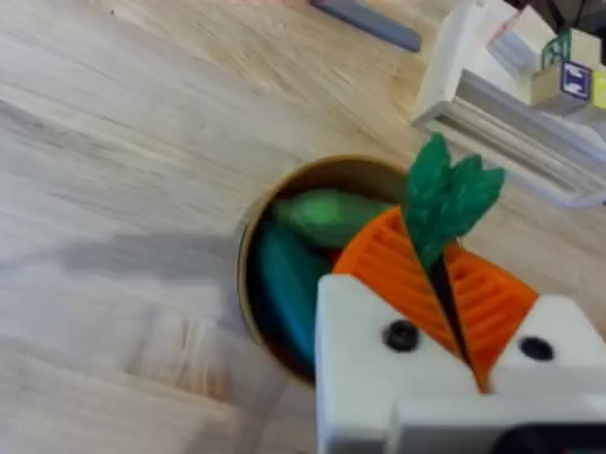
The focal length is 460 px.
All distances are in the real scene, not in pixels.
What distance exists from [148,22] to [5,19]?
0.093 m

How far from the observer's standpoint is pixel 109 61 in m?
0.331

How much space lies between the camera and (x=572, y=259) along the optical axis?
0.429 meters

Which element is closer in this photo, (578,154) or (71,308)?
(71,308)

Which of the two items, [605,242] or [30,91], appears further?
[605,242]

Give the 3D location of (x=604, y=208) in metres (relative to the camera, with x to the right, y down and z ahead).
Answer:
(0.297, -0.018, 0.451)

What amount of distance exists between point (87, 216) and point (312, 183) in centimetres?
15.5

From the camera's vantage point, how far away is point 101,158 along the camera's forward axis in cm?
31.9

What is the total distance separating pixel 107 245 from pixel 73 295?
39mm

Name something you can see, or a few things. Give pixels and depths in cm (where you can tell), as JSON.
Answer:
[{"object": "bucket", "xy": [244, 270], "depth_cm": 23.8}, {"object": "vegetable", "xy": [448, 194]}]

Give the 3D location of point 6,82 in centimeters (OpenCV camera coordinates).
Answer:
(-19.7, -9.6, 30.9)

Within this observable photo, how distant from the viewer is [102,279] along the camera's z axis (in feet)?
1.008

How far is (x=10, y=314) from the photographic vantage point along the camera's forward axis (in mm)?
288

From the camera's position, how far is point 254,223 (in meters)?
0.242

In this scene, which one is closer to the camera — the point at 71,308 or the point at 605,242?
the point at 71,308

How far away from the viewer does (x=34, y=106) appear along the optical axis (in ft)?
1.022

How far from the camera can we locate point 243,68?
14.20 inches

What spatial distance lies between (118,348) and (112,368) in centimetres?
1.3
